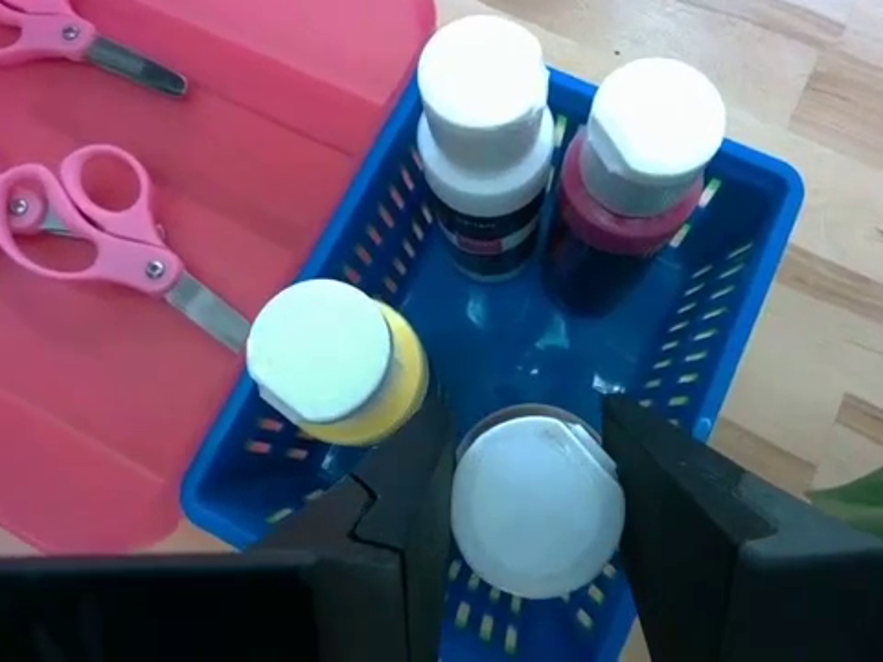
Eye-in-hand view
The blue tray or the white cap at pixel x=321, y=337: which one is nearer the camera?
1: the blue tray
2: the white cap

2

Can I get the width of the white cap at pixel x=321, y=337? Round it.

3cm

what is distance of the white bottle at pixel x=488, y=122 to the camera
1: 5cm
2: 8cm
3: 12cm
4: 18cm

3

